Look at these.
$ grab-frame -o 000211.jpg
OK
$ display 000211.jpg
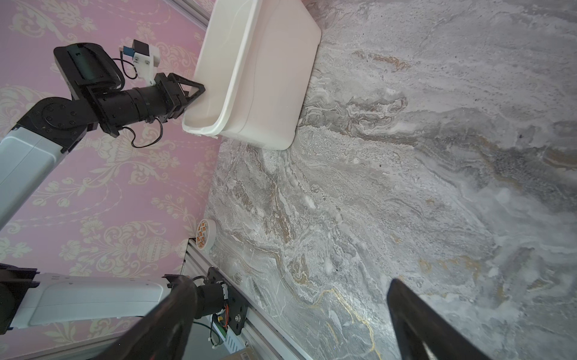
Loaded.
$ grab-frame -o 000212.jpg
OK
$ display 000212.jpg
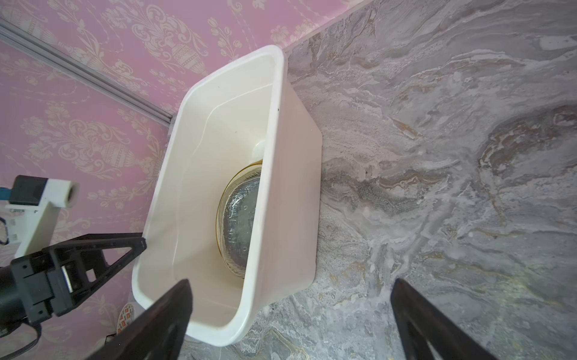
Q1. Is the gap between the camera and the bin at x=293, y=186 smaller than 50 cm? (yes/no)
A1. Yes.

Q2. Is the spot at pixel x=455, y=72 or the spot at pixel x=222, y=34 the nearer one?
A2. spot at pixel x=455, y=72

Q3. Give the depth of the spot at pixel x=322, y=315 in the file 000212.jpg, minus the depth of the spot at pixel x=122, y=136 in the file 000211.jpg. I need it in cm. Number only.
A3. -29.1

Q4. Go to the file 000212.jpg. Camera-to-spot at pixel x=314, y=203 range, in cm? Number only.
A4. 34.0

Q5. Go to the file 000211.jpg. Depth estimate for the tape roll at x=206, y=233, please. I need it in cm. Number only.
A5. 62.9

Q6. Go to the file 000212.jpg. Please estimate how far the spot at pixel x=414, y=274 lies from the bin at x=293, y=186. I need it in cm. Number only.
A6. 19.1

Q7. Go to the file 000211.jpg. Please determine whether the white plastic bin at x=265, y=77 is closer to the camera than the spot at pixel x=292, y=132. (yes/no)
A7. Yes.

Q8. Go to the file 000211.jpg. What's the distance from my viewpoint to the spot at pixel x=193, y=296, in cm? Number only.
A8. 9.5

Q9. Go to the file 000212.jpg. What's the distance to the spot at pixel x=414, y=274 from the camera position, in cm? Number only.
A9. 26.4

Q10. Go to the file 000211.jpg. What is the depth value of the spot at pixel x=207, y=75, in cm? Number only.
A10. 49.7

